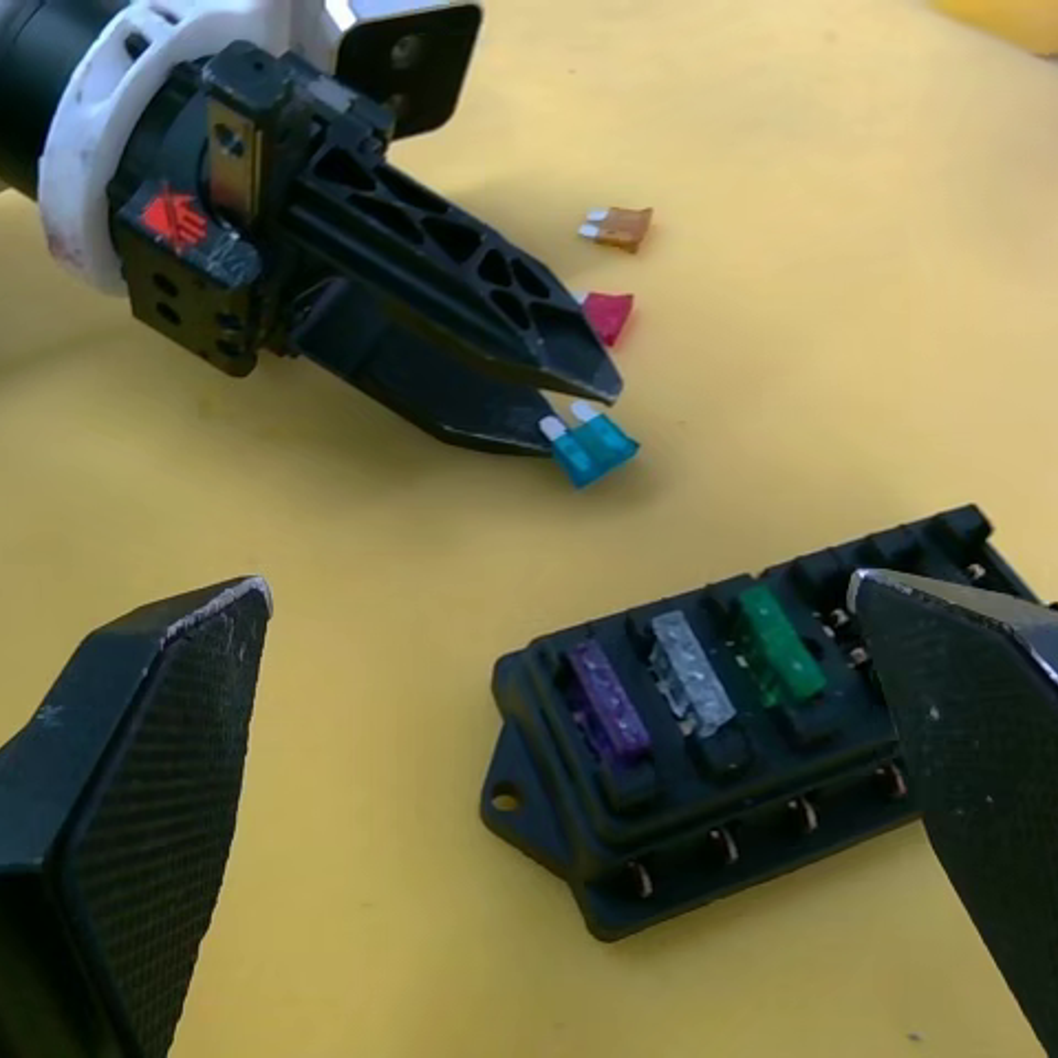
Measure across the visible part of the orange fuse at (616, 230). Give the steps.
Physical size ~ 2.1 cm
Endpoints: (580, 230), (649, 230)
Size in the image = 649 - 580 = 69 px
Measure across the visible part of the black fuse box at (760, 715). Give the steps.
Physical size ~ 5.1 cm
Endpoints: (707, 584), (817, 856)
Size in the image = sqrt((817 - 707)**2 + (856 - 584)**2) = 293 px
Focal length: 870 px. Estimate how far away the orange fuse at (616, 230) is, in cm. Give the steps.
Distance from the camera = focal length * physical size / size in the image = 870 * 2.1 / 69 = 26.5 cm
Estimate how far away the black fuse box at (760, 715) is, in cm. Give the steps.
Distance from the camera = focal length * physical size / size in the image = 870 * 5.1 / 293 = 15.1 cm
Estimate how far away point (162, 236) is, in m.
0.171
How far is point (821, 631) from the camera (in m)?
0.157
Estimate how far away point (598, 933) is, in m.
0.146
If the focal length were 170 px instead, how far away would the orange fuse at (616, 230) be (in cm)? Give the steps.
Distance from the camera = focal length * physical size / size in the image = 170 * 2.1 / 69 = 5.2 cm
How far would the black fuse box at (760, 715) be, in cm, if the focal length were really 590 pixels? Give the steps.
Distance from the camera = focal length * physical size / size in the image = 590 * 5.1 / 293 = 10.3 cm
